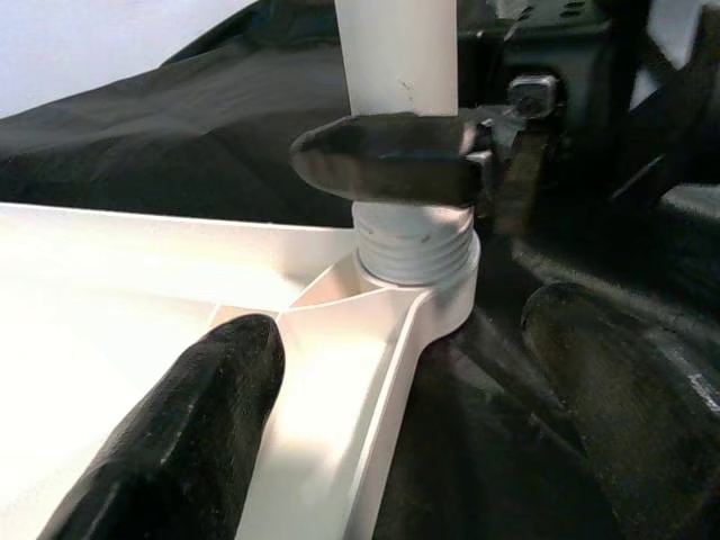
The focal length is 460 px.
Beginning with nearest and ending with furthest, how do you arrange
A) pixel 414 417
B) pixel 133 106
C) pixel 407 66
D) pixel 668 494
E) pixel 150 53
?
1. pixel 668 494
2. pixel 407 66
3. pixel 414 417
4. pixel 133 106
5. pixel 150 53

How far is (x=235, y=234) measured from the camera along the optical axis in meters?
0.22

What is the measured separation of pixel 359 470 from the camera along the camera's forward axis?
0.463 ft

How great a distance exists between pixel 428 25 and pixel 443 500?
156 mm

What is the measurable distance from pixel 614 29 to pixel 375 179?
0.07 m

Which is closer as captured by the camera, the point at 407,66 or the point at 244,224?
the point at 407,66

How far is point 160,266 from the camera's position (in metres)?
0.24

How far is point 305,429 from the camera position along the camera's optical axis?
0.18 metres

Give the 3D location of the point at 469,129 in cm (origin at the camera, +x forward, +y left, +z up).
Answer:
(11.4, -2.6, 3.5)

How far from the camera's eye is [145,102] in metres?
0.45

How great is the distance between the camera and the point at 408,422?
0.612 ft

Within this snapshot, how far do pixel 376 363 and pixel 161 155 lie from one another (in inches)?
10.22

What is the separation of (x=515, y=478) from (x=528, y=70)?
0.14 m

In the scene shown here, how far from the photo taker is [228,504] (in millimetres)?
70

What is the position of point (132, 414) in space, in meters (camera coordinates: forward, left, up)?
(0.066, 0.034, -0.021)

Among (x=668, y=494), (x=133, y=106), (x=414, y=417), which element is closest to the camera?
(x=668, y=494)

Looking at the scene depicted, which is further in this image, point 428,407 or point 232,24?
point 232,24

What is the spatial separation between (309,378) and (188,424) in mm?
133

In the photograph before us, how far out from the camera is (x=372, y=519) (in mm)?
153

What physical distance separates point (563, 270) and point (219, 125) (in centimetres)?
29.2

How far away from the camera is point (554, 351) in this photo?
0.305 ft

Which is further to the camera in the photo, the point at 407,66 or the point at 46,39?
the point at 46,39

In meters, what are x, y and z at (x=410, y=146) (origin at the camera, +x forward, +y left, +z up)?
(0.116, -0.012, 0.032)
